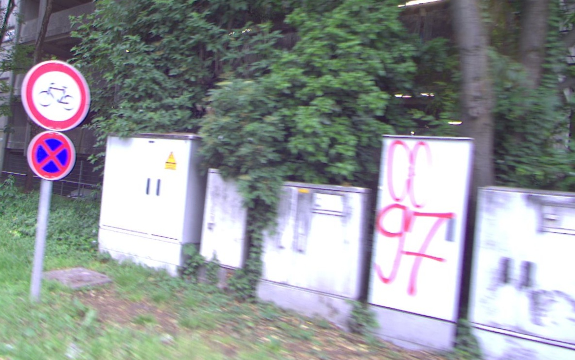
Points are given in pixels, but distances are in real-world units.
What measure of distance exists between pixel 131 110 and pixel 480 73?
4424 millimetres

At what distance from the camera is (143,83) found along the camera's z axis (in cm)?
653

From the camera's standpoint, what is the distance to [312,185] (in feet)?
17.2

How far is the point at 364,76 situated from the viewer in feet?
16.9

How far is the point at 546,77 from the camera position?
5.61m

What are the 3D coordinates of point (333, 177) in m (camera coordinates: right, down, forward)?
(0.51, -0.02, 5.67)

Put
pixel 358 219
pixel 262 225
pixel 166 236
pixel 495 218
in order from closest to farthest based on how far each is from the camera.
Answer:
pixel 495 218 → pixel 358 219 → pixel 262 225 → pixel 166 236

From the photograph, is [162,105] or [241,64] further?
[162,105]

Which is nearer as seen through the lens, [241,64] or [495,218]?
[495,218]

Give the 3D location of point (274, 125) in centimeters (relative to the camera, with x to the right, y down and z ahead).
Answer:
(-16, -58, 537)

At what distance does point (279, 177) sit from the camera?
534 cm

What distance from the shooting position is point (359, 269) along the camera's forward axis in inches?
201

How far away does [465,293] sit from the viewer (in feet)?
18.1

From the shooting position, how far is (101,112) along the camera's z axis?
786 centimetres

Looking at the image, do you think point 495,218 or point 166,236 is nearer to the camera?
point 495,218

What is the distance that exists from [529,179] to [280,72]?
293 cm

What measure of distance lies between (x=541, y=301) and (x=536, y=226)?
607 millimetres

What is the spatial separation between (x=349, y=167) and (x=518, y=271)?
1.74 metres

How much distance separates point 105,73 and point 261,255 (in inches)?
158

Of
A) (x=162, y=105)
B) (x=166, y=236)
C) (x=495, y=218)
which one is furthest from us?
(x=162, y=105)

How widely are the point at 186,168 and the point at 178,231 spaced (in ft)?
2.56

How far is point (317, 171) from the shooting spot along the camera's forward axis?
17.9 ft

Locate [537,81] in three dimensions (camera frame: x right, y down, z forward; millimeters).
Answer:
(2637, -1018, 5550)
